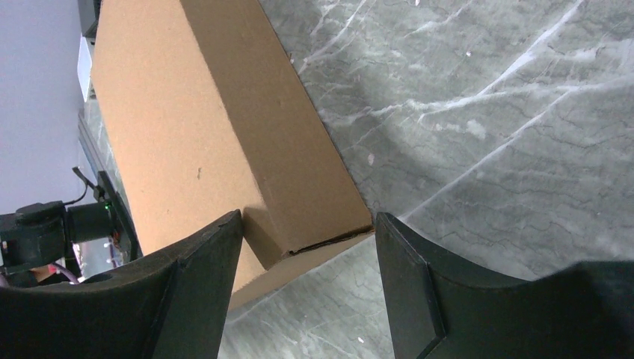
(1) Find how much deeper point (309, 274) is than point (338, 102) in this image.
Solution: 37 millimetres
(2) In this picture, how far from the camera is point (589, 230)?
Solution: 110 millimetres
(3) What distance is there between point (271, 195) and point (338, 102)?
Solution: 73 millimetres
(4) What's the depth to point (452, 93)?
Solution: 136 millimetres
